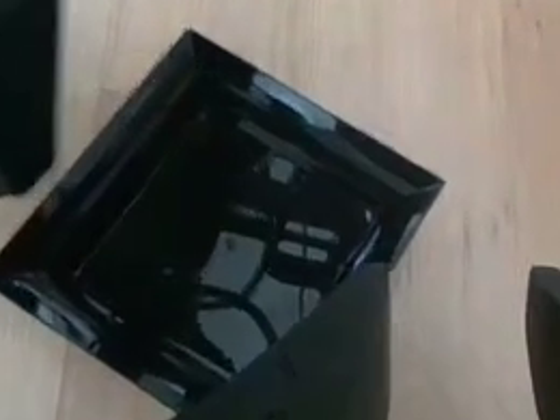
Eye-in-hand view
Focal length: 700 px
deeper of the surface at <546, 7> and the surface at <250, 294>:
the surface at <546, 7>
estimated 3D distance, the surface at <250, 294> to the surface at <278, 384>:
0.075 m
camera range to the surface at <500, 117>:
0.163 m
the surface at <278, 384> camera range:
0.070 m
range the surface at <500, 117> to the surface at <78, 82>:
0.100 m
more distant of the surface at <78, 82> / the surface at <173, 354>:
the surface at <78, 82>
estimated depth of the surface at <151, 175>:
0.153 m
